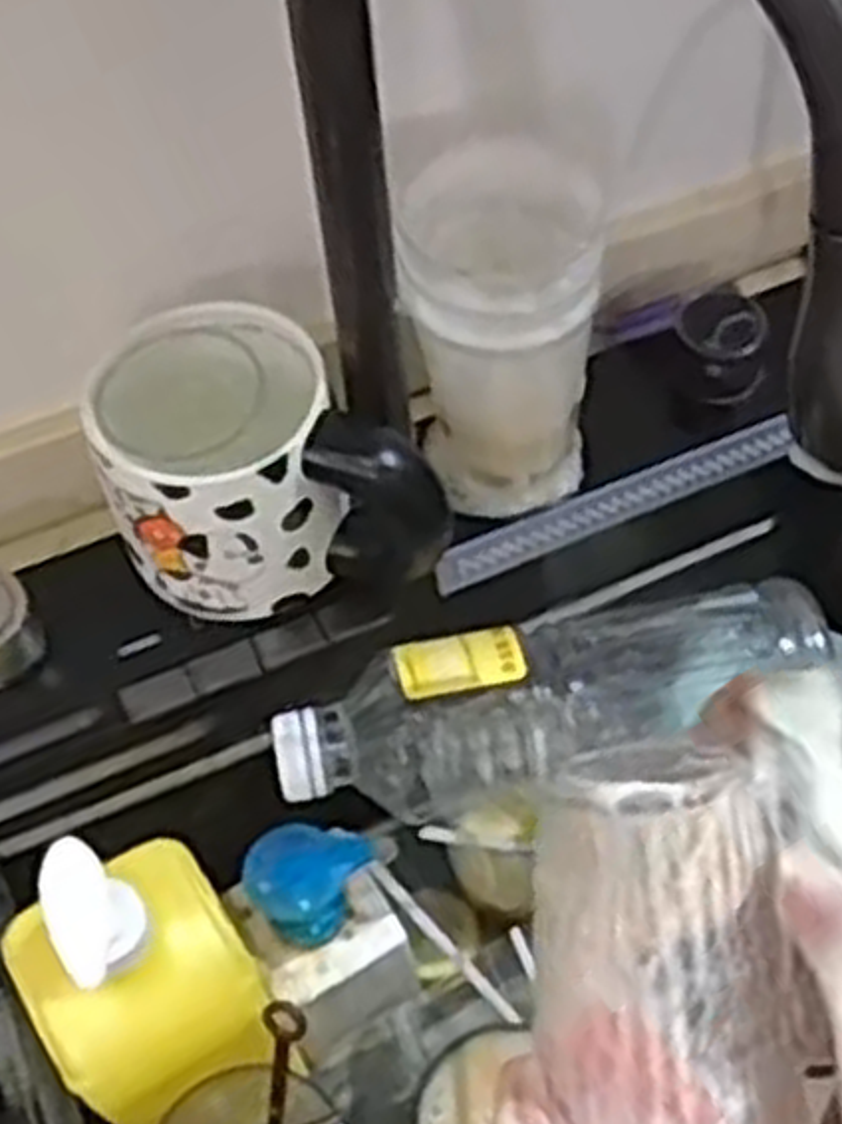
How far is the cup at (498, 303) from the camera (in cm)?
62.8
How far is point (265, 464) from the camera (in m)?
0.572
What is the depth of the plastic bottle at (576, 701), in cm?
67.0
